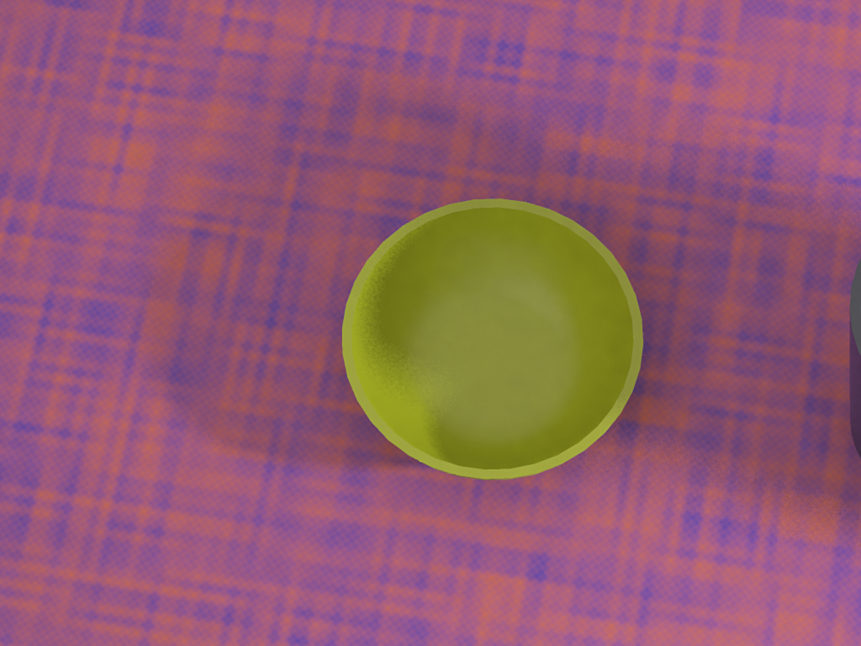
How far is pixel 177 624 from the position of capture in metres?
0.90

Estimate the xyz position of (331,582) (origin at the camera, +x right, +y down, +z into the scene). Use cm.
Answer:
(-3.1, 8.0, 90.1)

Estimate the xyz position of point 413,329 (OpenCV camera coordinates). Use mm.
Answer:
(-5, 2, 925)

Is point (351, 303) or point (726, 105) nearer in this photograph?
point (351, 303)

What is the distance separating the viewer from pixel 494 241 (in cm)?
92.5

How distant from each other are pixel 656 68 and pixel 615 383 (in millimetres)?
123

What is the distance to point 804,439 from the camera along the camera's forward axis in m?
0.92

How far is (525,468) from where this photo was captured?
2.892ft

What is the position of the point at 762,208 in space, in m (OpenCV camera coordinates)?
(0.108, -0.037, 0.946)

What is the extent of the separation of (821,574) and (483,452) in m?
0.11

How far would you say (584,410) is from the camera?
909 mm

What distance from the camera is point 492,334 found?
92.7 centimetres

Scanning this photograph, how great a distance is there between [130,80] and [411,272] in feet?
0.40

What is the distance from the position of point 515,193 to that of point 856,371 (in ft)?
0.49

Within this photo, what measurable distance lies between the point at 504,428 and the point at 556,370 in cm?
2.6

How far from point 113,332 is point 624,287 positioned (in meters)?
0.17

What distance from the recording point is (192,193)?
0.95 meters

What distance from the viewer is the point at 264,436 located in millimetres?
919

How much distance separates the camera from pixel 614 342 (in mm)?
911
